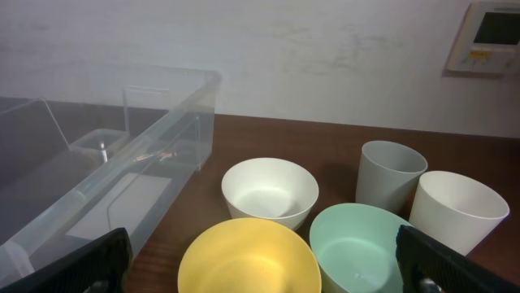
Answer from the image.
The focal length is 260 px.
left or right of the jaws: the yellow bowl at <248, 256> Left.
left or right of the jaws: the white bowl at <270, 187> Right.
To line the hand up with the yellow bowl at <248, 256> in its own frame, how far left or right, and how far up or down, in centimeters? 1.1 cm to the left; 15.2 cm down.
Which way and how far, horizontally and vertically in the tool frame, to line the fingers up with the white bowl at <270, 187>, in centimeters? 1.6 cm to the right; 14.2 cm down.
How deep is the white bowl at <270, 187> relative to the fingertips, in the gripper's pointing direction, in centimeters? Roughly 24.9 cm.
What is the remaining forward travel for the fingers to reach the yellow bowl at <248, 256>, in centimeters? Roughly 13.3 cm.
